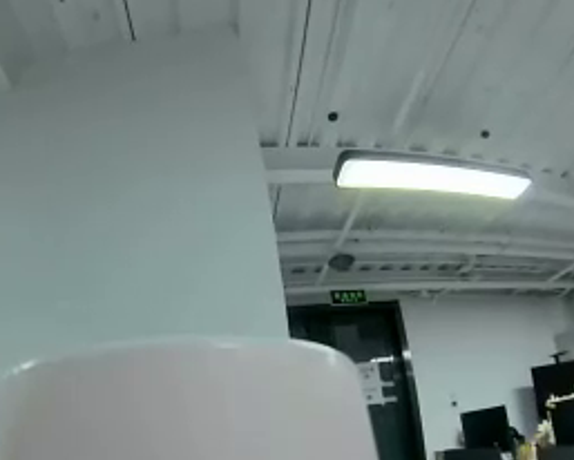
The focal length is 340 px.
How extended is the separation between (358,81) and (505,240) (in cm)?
223.0

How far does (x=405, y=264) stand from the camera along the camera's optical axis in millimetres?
3828

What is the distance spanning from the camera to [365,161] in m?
1.711

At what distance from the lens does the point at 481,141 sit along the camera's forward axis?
233.7 cm

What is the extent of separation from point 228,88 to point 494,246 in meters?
3.036

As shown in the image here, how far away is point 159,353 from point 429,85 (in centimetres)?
222.3

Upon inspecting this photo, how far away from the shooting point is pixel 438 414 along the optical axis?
11.114 feet

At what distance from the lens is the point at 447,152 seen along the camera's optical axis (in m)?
2.413

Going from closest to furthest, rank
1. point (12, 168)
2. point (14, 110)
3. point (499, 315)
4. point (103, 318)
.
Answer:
point (103, 318) → point (12, 168) → point (14, 110) → point (499, 315)

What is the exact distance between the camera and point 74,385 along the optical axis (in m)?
0.052

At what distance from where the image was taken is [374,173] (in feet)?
5.879

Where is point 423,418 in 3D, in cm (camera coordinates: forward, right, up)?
(333.7, 160.8, -194.1)

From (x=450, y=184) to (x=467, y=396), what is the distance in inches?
114.19

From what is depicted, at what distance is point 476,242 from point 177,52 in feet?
9.637

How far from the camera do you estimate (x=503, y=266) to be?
3888mm

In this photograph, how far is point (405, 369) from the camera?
3.660 metres

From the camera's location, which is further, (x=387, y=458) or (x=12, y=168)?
(x=387, y=458)

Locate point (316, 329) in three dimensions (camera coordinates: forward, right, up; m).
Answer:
(3.772, 0.355, -1.096)

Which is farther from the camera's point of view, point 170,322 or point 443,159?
point 443,159

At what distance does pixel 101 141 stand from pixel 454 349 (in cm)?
417.6

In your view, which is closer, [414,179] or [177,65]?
[177,65]

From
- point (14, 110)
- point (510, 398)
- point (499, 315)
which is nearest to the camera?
point (14, 110)

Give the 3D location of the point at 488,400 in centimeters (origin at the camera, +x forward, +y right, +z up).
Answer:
(353.7, 248.6, -179.8)
